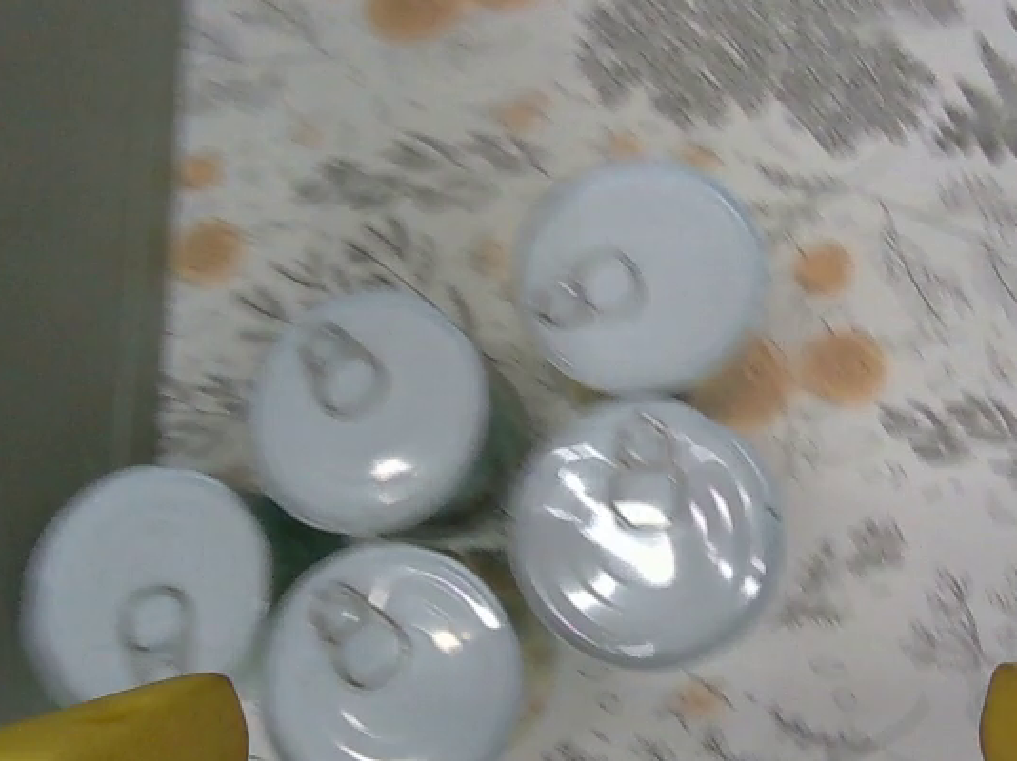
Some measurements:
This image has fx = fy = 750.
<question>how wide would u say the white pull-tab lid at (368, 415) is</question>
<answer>71 millimetres</answer>
